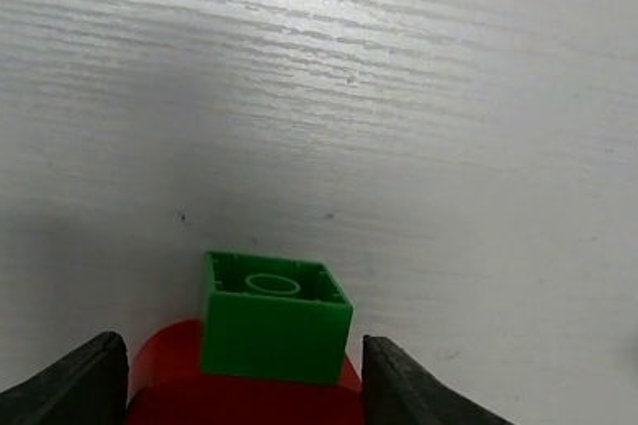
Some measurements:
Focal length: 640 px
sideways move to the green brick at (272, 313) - Right by 7 mm.
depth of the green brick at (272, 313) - 133 mm.
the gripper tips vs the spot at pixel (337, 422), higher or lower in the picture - Higher.
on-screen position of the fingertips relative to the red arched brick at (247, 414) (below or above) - Above.
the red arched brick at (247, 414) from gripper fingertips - 16 mm.
